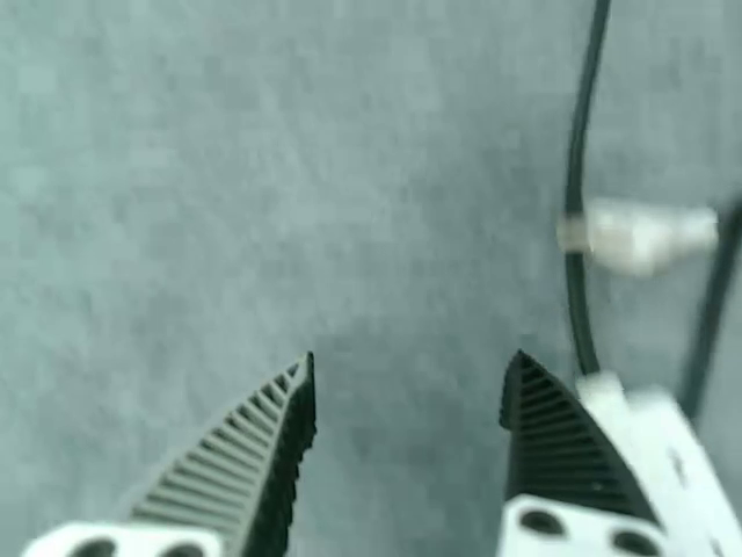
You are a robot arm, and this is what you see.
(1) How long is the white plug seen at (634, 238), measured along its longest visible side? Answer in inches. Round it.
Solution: It's about 2 in long.
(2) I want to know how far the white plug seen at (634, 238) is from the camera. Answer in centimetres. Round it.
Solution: Around 15 cm.
